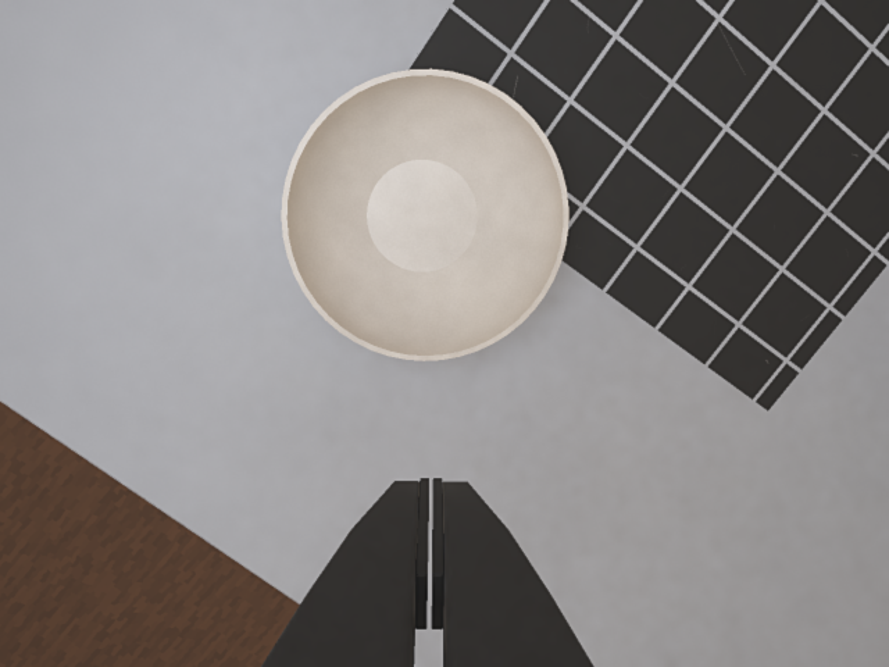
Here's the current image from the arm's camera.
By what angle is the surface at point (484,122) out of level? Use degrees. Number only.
54
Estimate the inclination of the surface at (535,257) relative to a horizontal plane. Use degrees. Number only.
61
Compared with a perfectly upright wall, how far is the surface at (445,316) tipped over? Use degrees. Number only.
40
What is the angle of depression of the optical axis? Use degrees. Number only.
76
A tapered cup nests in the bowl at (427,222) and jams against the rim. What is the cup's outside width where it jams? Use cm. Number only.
10
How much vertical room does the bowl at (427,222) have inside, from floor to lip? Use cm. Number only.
4
